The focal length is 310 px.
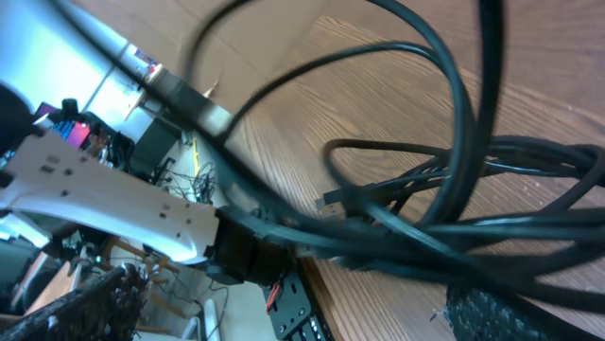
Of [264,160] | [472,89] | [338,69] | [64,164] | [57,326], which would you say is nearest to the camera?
[57,326]

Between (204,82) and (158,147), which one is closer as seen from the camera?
(204,82)

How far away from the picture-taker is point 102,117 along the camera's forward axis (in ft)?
11.275

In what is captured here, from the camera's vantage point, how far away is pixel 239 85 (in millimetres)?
894

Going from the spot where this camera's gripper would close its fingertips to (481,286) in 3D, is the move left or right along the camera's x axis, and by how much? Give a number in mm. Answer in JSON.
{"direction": "right", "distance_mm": 48}

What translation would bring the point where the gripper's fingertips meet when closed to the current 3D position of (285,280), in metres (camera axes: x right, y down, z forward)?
(-0.021, 0.128, 0.351)

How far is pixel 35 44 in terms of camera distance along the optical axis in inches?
115.59

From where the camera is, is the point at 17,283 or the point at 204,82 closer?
the point at 204,82

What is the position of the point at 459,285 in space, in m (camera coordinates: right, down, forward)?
(0.046, 0.033, 0.087)

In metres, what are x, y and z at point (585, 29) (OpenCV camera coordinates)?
(0.318, -0.155, 0.339)

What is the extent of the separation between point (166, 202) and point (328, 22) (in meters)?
0.656

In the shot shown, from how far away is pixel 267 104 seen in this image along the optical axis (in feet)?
2.664

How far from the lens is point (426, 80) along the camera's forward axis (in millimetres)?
466

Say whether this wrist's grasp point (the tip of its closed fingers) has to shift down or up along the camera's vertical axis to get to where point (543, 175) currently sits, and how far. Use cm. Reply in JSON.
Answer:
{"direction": "up", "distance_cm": 2.8}

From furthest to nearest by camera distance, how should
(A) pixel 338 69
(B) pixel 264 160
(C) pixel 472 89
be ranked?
(B) pixel 264 160 → (A) pixel 338 69 → (C) pixel 472 89

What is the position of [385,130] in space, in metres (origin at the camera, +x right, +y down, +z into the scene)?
(0.134, -0.061, 0.479)

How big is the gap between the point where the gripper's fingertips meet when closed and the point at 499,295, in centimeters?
5.3

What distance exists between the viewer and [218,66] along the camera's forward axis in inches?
33.55

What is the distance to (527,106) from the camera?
344mm

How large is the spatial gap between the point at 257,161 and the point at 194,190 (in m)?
2.741

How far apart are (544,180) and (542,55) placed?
0.536 feet

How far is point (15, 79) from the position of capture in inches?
119.50

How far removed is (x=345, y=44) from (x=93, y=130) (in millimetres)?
3102

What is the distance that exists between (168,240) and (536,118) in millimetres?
420

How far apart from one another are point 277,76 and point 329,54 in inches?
7.96

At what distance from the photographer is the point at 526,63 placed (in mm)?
368

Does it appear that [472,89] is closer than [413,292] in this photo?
No
